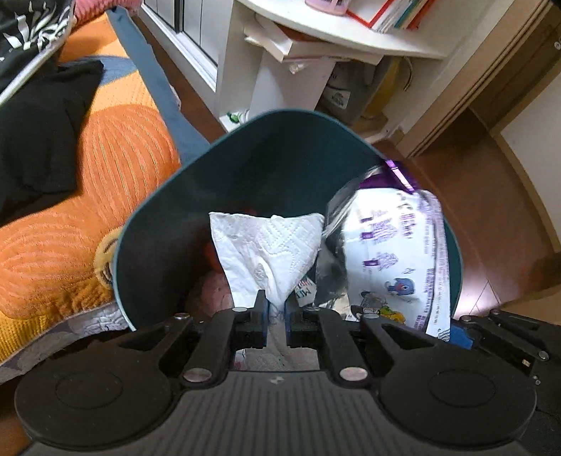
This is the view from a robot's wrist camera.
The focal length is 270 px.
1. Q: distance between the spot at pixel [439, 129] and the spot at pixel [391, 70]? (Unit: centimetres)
approx 28.9 cm
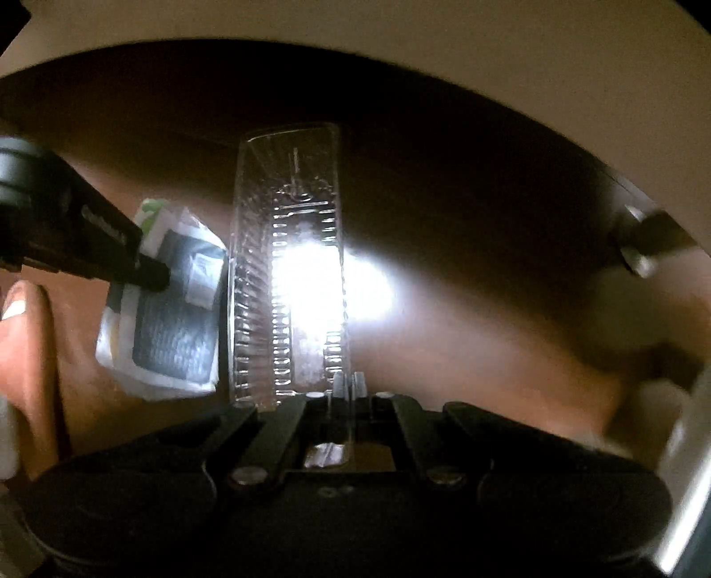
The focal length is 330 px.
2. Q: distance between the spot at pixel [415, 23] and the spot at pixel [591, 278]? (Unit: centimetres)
approx 29.2 cm
